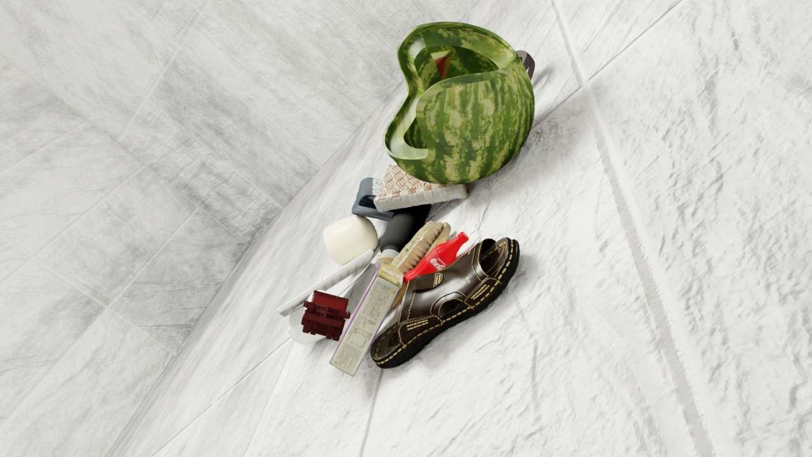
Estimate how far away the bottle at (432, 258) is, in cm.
88.2
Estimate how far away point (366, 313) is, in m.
0.840
